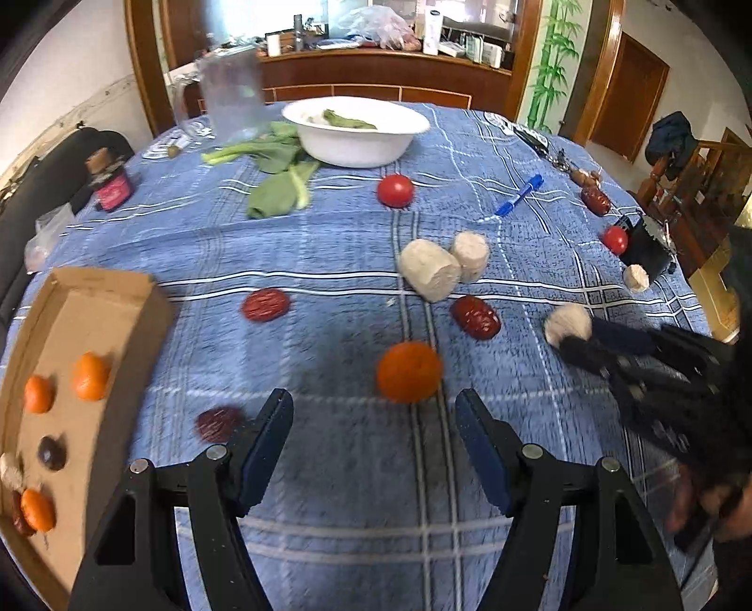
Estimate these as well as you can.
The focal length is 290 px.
Query: Teleop here, how wide is the red date at (473, 315) so I can set the jaws?
Result: 0.021 metres
Query: Longest visible extent of the red date at (473, 315)?
Result: 0.031 metres
Query: Tell me the distance between the white bowl at (346, 147) and the red date at (473, 315).
Result: 0.190 metres
